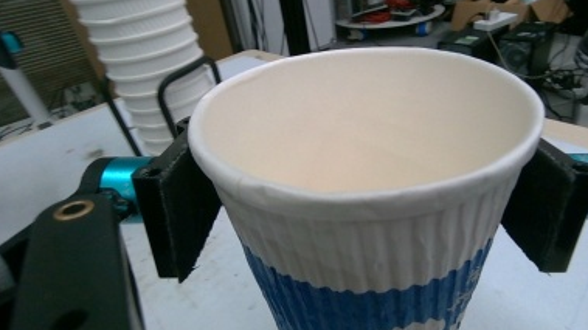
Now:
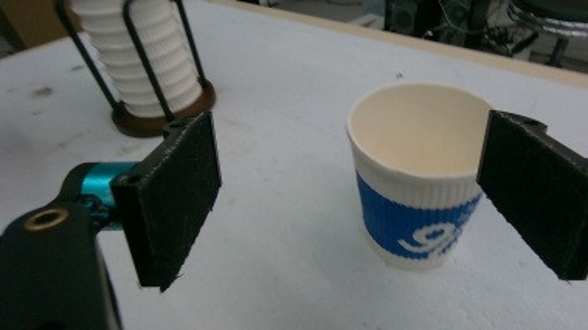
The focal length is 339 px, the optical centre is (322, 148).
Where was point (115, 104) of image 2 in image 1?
hidden
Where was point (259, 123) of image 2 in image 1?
hidden
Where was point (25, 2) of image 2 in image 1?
hidden
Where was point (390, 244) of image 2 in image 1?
out of view
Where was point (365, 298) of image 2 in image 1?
out of view
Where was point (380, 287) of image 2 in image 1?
out of view
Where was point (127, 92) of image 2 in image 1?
hidden
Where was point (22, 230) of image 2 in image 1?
on the gripper
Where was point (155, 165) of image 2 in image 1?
on the gripper
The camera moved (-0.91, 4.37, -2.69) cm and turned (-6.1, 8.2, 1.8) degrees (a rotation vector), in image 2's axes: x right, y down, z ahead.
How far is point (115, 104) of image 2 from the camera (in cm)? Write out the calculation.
Same point in image 1: hidden, so can't triangulate
Depth: about 33.8 cm
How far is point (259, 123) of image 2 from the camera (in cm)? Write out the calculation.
Same point in image 1: hidden, so can't triangulate
Depth: about 33.4 cm
